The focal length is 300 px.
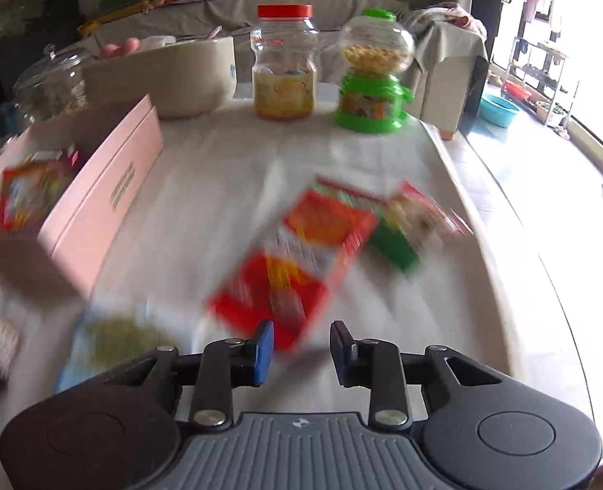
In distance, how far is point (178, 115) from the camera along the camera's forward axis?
0.354 metres

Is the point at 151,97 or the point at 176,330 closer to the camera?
the point at 176,330

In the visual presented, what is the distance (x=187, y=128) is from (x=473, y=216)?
1.071 ft

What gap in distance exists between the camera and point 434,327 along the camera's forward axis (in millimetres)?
172

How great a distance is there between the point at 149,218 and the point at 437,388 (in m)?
0.240

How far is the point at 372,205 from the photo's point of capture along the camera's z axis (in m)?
0.225

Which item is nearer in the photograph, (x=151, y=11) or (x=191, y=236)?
(x=191, y=236)

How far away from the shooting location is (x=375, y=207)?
0.222 metres

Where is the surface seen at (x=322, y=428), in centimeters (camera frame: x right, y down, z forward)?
(0.4, 3.7, 5.4)

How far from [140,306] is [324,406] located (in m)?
0.124

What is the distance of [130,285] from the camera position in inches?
7.47

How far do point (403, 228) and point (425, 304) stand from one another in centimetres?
5.6

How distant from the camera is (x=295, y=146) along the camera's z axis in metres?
0.311

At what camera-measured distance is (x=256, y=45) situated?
304 millimetres

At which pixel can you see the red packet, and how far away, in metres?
[296,265], 0.190 metres

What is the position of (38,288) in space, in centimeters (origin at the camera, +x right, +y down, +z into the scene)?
(-20.8, 3.2, 17.4)

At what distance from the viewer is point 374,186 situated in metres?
0.267

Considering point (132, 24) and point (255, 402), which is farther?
point (132, 24)
